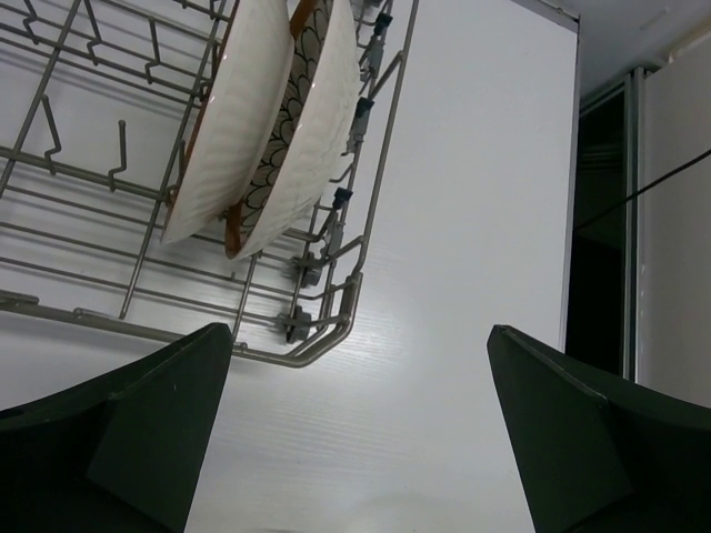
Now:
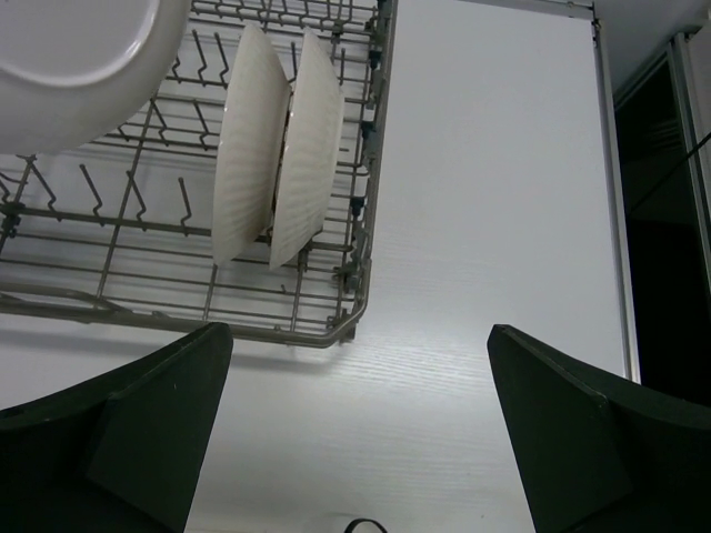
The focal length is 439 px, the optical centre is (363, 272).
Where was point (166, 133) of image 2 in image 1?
[98, 48]
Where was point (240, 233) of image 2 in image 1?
[204, 217]
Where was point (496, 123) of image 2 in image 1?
[476, 122]
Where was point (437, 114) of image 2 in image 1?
[420, 98]
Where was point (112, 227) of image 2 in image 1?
[4, 160]
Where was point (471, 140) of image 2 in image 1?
[451, 135]
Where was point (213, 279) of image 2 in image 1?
[144, 251]
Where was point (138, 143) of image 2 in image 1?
[52, 51]
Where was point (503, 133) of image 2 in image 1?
[482, 134]
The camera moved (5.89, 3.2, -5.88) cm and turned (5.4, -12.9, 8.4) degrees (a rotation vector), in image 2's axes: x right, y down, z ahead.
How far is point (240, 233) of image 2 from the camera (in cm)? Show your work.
Same point in image 1: (204, 217)
Lens distortion: small
With the camera's turn undone = (204, 217) rotated by (-5.4, 12.9, -8.4) degrees = (306, 276)
Shift in x = 306 - 240 = 66 px
Pixels from centre = 306 - 363 = -57 px
Depth = (focal length * move right - pixels from centre * move ahead) / shift = (439 * 5.89 - (-57) * (-5.88)) / 66 = (2585.71 - 335.16) / 66 = 2250.55 / 66 = 34.1 cm
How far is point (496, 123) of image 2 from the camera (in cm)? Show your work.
Same point in image 1: (476, 122)
Lens distortion: small
With the camera's turn undone = (476, 122) rotated by (-5.4, 12.9, -8.4) degrees = (562, 134)
Shift in x = 562 - 496 = 66 px
Pixels from centre = 562 - 363 = 199 px
Depth = (focal length * move right - pixels from centre * move ahead) / shift = (439 * 5.89 - 199 * (-5.88)) / 66 = (2585.71 - (-1170.12)) / 66 = 3755.83 / 66 = 56.9 cm
